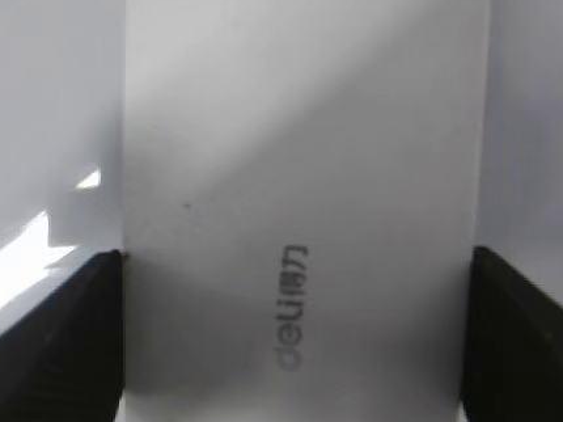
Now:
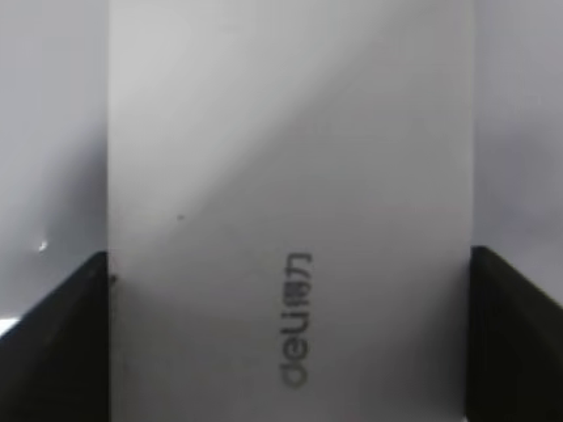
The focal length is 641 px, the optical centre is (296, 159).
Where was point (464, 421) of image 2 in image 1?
on the gripper
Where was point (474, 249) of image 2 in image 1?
on the gripper
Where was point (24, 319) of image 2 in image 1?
on the gripper
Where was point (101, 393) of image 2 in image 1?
on the gripper
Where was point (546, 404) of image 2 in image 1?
on the gripper
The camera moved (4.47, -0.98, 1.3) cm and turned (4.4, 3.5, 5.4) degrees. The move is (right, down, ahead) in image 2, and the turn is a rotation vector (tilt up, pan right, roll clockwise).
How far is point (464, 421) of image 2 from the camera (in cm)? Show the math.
Same point in image 1: it moves with the camera, so can't triangulate
Depth ≈ 11.4 cm
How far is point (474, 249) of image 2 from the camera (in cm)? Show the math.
Same point in image 1: it moves with the camera, so can't triangulate
Depth ≈ 11.7 cm
